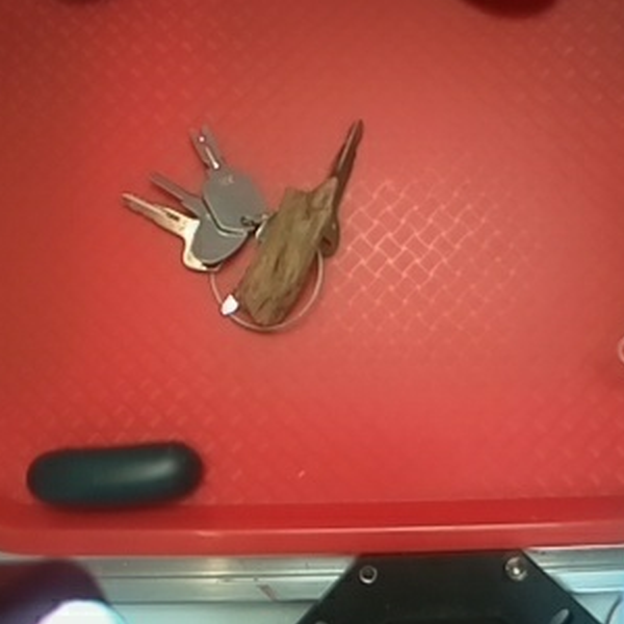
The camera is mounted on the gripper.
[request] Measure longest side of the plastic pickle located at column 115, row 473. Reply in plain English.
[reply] Approximately 2.7 inches.
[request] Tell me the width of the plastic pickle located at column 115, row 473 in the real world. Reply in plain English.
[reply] Somewhere near 1.0 inches.
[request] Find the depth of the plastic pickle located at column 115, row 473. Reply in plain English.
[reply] The plastic pickle located at column 115, row 473 sits about 10.4 inches away.
